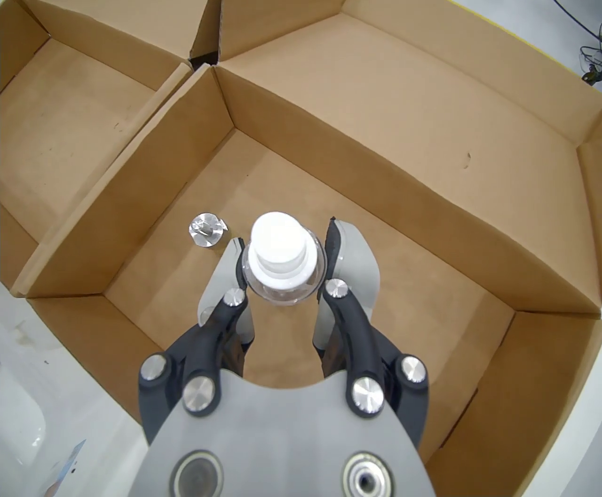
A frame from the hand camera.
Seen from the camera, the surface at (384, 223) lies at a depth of 0.20 m.
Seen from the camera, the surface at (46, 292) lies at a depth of 0.15 m.
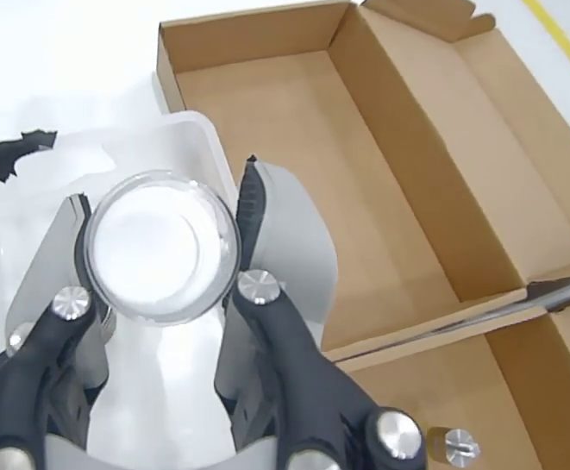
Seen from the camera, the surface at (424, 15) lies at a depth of 0.49 m.
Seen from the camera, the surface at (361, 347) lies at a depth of 0.30 m.
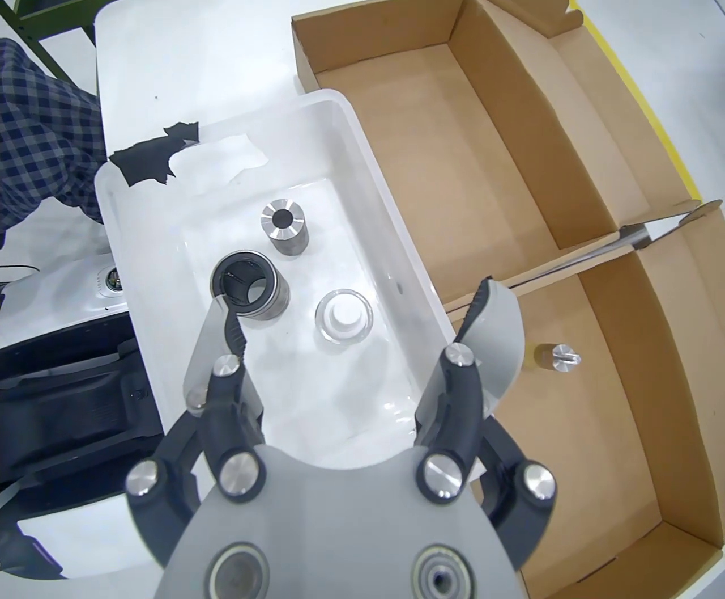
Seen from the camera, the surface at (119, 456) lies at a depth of 0.54 m.
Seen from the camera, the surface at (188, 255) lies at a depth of 0.28 m.
